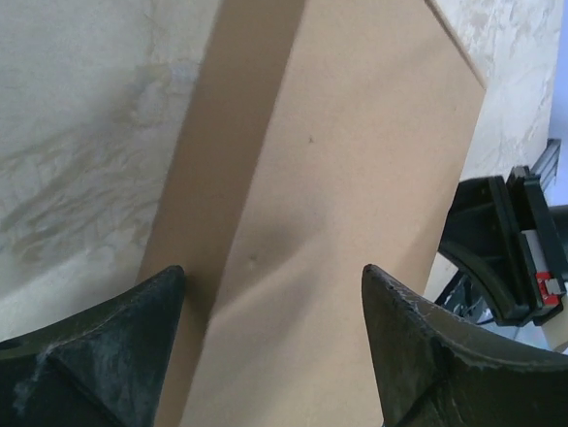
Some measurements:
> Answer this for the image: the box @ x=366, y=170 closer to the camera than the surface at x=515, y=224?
Yes.
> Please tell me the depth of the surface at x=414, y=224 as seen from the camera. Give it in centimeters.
23.4 cm.
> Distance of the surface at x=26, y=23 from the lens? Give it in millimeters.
130 mm.
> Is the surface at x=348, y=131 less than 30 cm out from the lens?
Yes.
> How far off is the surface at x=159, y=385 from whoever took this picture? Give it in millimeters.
120 mm.
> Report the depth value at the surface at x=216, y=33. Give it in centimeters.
17.4 cm.
